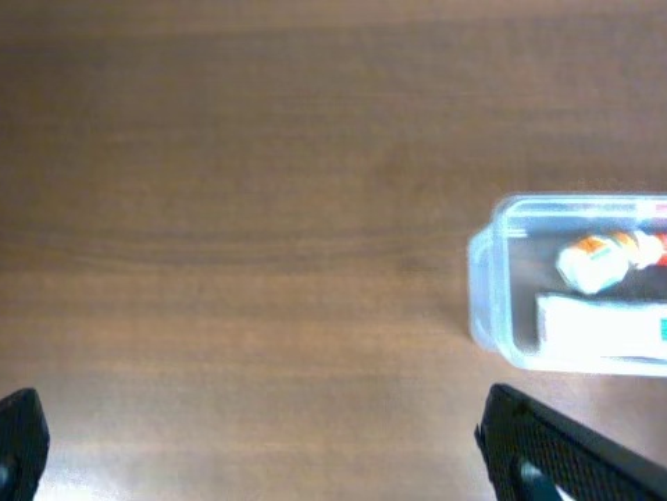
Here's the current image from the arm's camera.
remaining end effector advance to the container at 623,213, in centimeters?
~28.4 cm.

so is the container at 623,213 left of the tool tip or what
No.

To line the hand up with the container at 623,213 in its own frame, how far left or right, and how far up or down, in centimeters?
Right by 30.0 cm, down by 6.5 cm.

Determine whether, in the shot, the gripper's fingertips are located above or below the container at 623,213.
Below.

